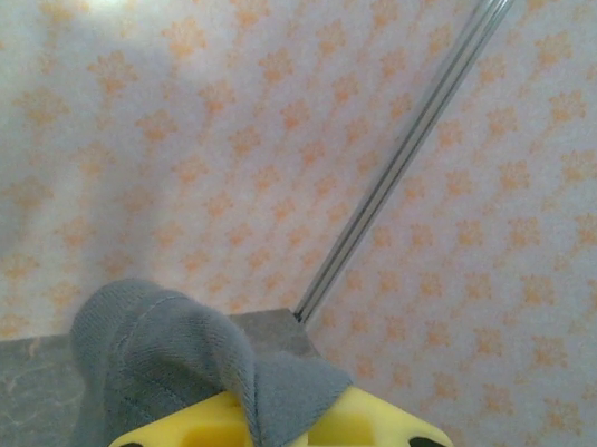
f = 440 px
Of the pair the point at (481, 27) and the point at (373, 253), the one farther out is the point at (373, 253).
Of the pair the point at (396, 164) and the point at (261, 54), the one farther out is the point at (396, 164).
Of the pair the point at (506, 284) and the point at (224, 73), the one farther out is the point at (506, 284).
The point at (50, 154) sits 21 inches from the camera.
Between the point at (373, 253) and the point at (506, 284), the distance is 11 inches.
